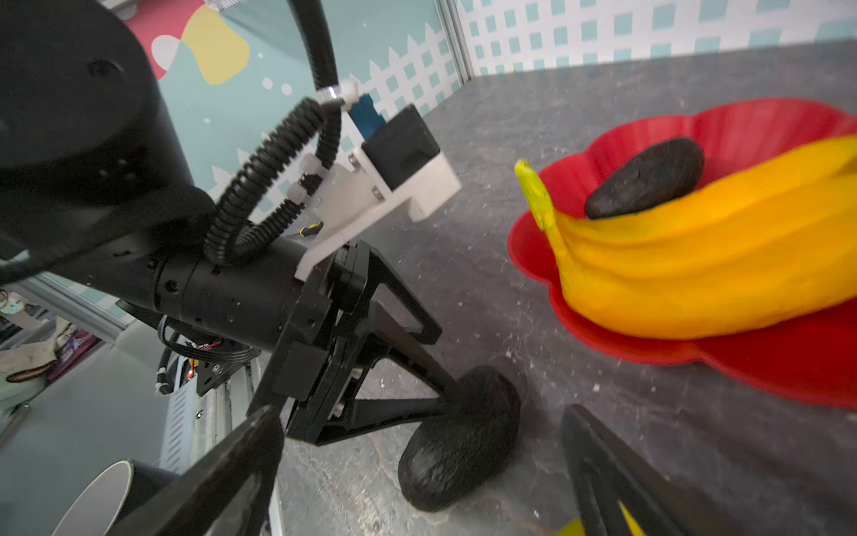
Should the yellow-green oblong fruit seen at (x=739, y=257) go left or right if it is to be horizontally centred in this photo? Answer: Left
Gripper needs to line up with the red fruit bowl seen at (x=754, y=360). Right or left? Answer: Right
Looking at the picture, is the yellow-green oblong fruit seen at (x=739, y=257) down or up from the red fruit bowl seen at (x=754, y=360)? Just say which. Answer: Up
